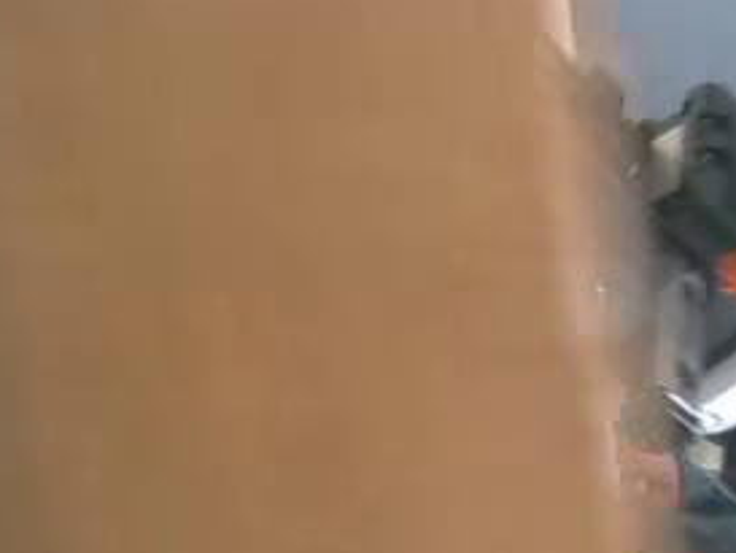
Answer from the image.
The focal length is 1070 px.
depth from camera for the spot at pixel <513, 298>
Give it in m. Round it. 0.06 m
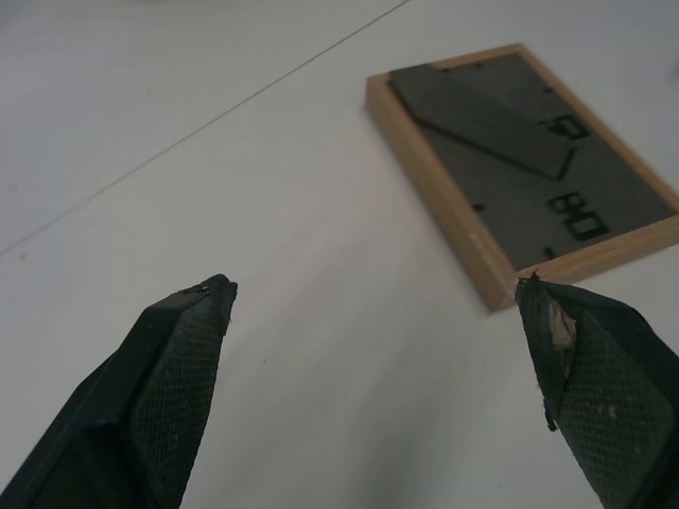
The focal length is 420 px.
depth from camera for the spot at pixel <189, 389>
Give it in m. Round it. 0.08 m
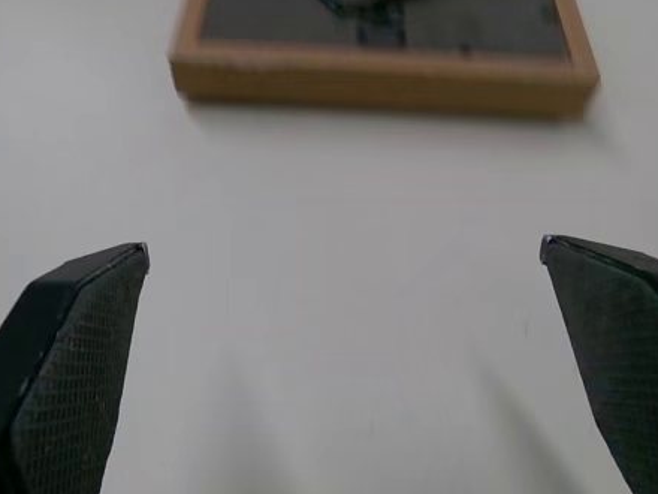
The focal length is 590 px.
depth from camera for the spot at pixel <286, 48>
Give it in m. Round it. 0.23 m
